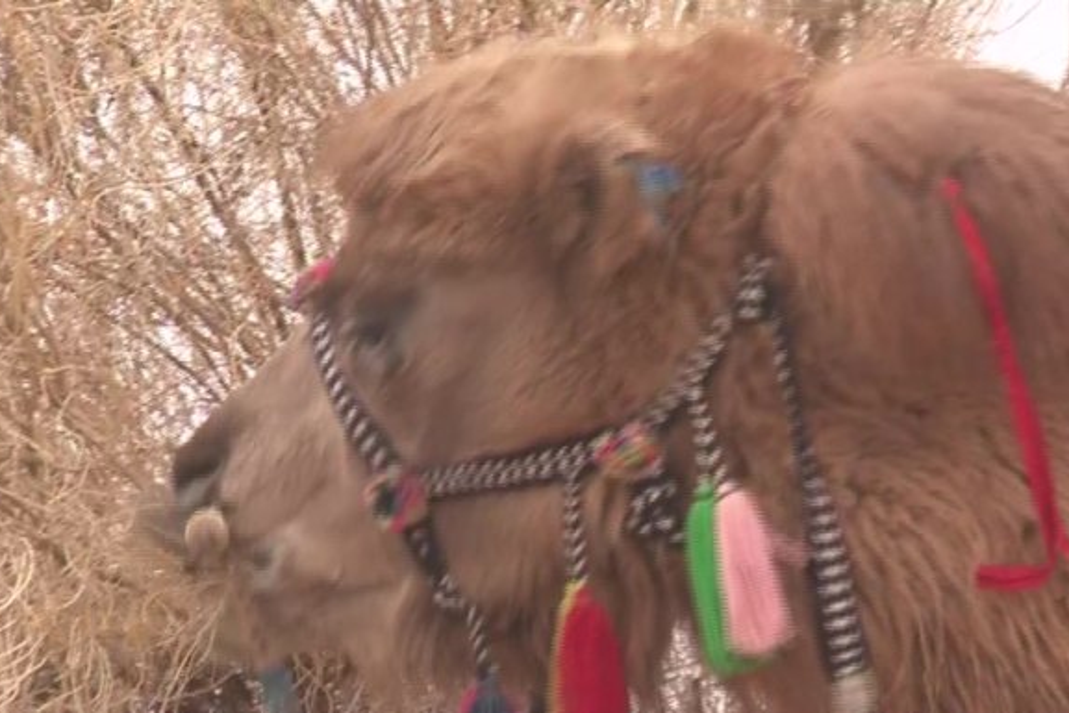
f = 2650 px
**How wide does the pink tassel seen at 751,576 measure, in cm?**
Maybe 4.6 cm.

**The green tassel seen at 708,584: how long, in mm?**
162 mm or so.

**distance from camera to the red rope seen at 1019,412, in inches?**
About 81.6 in.

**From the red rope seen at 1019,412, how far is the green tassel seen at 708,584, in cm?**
My estimate is 29.4 cm.

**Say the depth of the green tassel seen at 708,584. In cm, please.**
Estimated at 216.9 cm.

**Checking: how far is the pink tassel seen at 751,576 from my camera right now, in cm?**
Somewhere near 214.3 cm.

